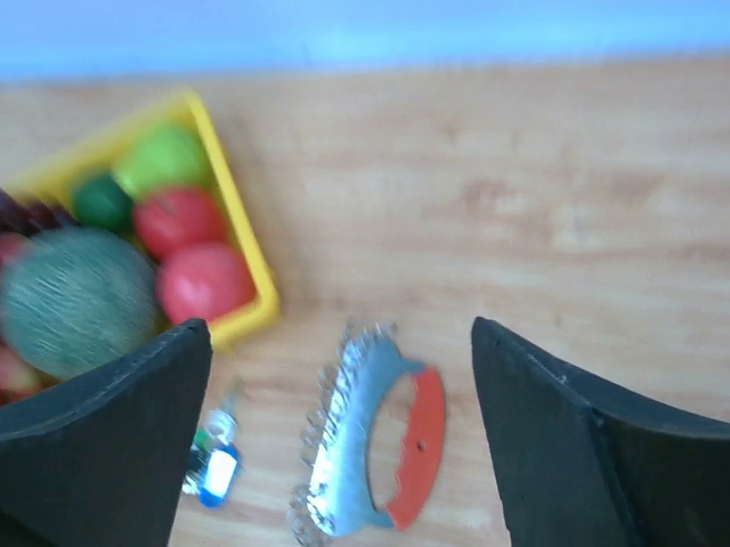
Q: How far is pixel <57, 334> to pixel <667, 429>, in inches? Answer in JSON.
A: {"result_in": 14.9}
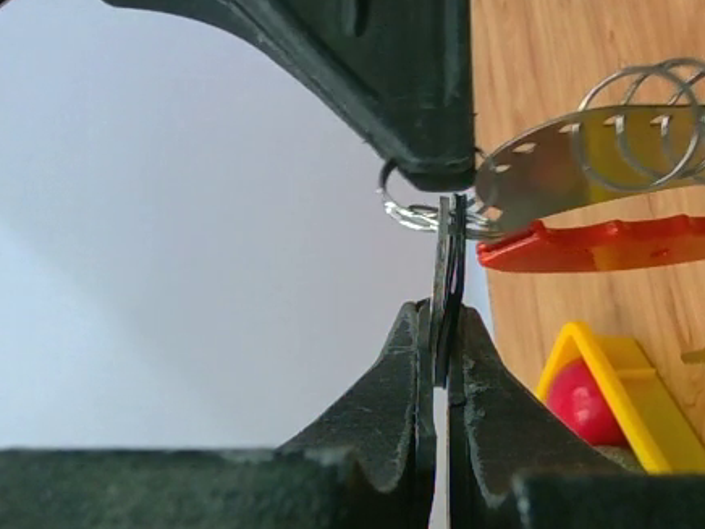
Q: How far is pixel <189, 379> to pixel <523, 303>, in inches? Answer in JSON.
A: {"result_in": 14.6}
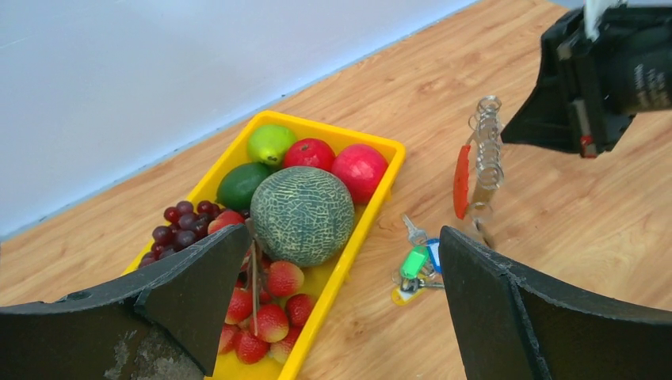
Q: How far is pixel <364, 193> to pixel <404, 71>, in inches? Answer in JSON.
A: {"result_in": 12.7}
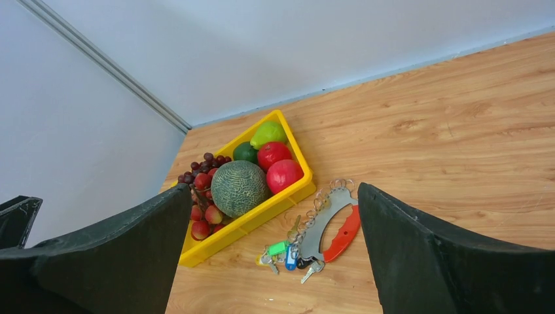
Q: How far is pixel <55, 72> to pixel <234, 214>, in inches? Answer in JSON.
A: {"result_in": 25.7}
